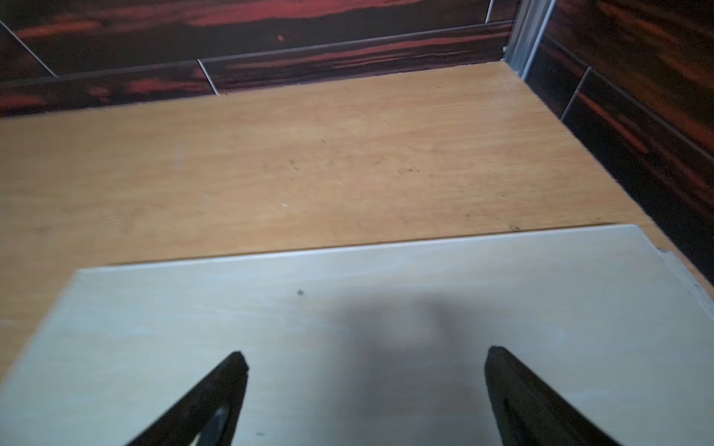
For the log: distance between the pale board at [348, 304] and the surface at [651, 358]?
7.5 in

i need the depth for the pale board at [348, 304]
7.3 in

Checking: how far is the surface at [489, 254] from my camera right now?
7.9 in

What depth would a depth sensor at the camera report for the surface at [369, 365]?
6.3 in

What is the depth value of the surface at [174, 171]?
12.1 in

